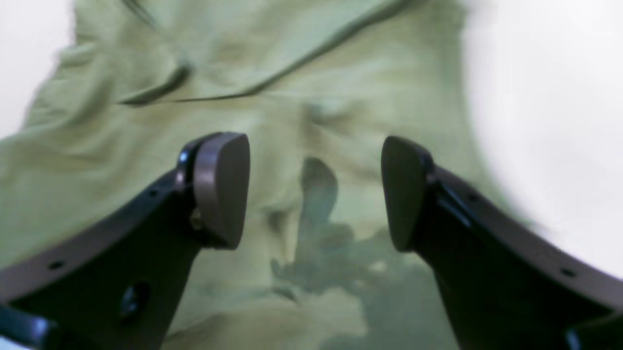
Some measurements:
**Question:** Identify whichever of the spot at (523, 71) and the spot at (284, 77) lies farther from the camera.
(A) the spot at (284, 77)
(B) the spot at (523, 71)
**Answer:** (A) the spot at (284, 77)

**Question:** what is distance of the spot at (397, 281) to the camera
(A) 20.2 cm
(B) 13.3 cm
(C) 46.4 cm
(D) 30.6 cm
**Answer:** (A) 20.2 cm

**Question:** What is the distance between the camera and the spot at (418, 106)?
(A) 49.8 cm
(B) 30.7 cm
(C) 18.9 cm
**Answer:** (C) 18.9 cm

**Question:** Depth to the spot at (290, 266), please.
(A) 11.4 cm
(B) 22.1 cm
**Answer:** (B) 22.1 cm

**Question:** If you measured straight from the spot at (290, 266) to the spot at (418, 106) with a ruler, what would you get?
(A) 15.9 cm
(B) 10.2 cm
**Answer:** (A) 15.9 cm

